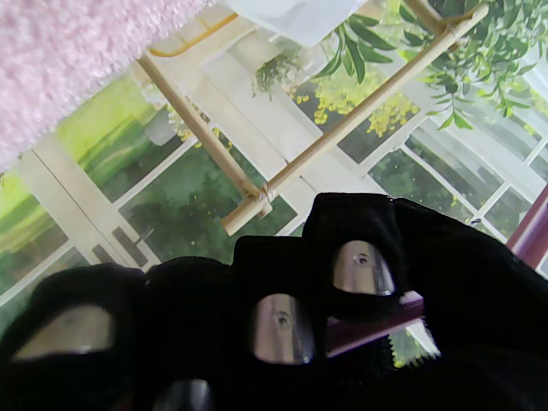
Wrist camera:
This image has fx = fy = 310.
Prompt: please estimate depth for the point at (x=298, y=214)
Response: 50.5 cm

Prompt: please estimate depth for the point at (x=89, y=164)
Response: 50.7 cm

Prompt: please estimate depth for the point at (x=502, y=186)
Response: 54.5 cm

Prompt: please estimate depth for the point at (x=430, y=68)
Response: 60.2 cm

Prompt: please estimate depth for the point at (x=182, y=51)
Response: 54.9 cm

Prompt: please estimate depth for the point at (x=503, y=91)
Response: 60.1 cm

